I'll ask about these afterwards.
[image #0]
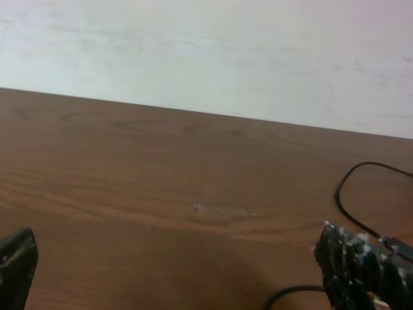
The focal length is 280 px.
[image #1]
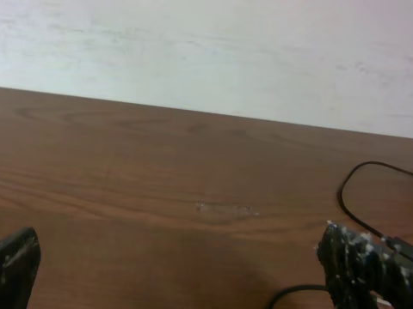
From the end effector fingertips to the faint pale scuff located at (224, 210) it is 0.271 m.
